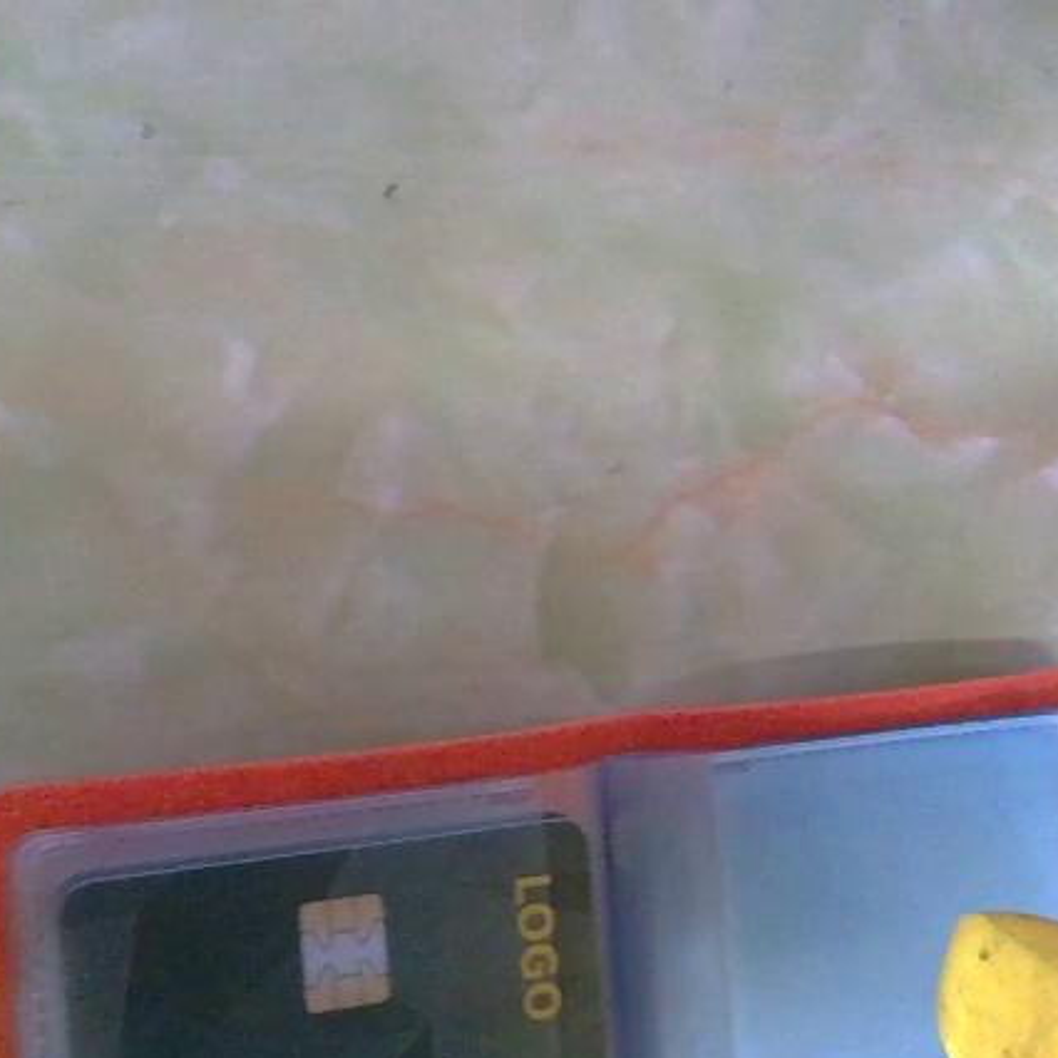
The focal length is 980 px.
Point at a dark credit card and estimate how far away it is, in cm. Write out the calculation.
Position in the image: (368, 1017)
Opposite edges: (71, 1039), (601, 1002)
Size in pixels = sqrt((601 - 71)**2 + (1039 - 1002)**2) = 531 px
Actual size ~ 5.4 cm
Distance from the camera = focal length * actual size / size in pixels = 980 * 5.4 / 531 = 10.0 cm
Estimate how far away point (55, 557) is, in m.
0.105
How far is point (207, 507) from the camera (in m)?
0.110
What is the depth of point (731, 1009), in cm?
11.3
